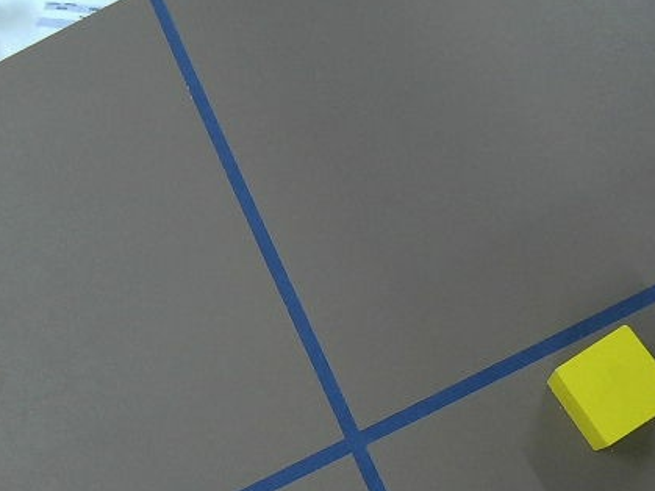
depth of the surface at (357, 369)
47.6 cm
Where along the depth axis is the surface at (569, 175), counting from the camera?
48.9 cm
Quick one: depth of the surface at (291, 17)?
57.2 cm
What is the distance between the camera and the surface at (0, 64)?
61.2 cm
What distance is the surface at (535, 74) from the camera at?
51.7 cm
